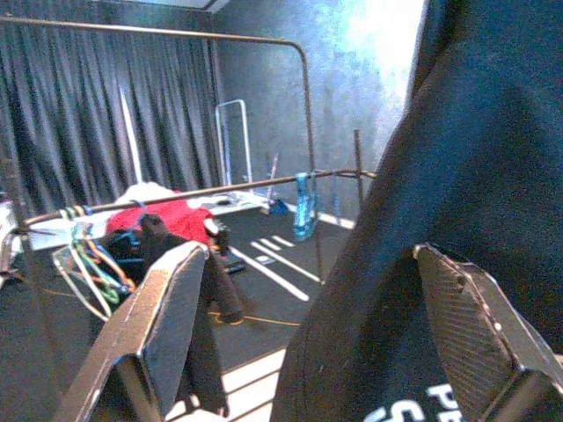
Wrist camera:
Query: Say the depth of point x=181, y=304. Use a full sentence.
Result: By my estimate, point x=181, y=304 is 8.2 centimetres from the camera.
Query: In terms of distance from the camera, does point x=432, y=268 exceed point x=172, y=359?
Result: yep
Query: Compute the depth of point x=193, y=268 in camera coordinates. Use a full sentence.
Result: Measured from the camera, point x=193, y=268 is 9.4 centimetres away.
